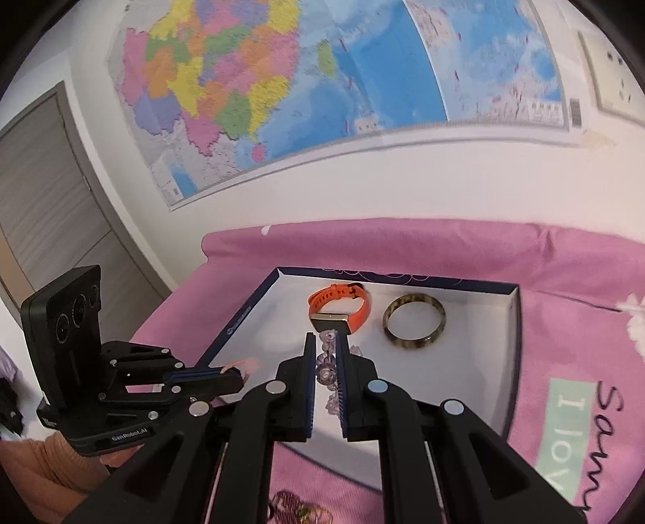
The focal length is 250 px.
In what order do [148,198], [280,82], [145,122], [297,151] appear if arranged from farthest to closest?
[148,198] → [145,122] → [297,151] → [280,82]

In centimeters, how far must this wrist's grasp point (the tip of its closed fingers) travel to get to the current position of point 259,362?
15.8

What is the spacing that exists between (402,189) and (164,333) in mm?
457

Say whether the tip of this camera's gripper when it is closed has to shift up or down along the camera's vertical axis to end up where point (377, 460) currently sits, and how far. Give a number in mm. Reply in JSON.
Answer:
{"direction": "down", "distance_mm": 96}

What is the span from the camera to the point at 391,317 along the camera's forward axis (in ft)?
0.782

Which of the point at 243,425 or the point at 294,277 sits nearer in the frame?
the point at 243,425

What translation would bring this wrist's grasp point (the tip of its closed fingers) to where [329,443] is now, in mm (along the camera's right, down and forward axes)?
(4, 94, 37)

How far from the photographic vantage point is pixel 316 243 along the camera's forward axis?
381mm

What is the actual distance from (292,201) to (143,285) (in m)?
1.318

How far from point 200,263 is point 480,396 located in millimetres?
893

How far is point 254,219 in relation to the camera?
46.9 cm

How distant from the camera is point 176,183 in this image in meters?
0.538

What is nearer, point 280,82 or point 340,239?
point 280,82

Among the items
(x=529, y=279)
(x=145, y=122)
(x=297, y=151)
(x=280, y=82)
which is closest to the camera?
(x=529, y=279)

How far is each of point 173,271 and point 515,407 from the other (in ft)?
4.711

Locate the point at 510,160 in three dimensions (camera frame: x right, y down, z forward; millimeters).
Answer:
(189, -120, 174)

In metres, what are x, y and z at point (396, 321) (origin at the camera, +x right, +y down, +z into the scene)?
(0.071, 0.042, 0.232)

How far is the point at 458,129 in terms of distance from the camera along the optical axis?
18.7 centimetres

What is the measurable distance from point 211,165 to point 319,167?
0.832 ft

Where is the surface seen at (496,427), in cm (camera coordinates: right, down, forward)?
(12.3, 10.5, 11.9)

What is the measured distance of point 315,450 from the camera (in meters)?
0.165

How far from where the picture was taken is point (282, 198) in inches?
15.34

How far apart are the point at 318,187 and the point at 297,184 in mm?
37

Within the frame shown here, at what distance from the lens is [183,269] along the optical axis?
40.12 inches

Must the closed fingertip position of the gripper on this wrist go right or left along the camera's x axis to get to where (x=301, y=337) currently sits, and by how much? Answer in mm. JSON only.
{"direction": "left", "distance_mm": 26}

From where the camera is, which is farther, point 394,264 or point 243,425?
point 394,264

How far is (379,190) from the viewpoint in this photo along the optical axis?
291 millimetres
